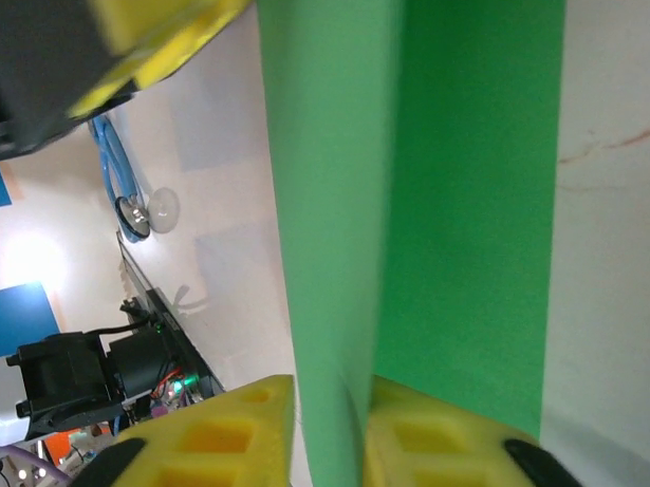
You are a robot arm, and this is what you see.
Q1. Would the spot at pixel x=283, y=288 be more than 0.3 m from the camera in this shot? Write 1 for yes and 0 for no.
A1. 0

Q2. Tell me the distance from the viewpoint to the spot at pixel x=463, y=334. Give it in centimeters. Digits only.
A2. 9.8

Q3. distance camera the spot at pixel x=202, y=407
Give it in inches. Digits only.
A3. 2.9

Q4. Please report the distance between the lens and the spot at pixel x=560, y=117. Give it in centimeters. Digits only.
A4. 6.9

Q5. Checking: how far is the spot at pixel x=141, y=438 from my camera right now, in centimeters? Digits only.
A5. 6.3

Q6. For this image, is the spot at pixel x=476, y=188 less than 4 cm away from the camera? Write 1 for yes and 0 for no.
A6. 0

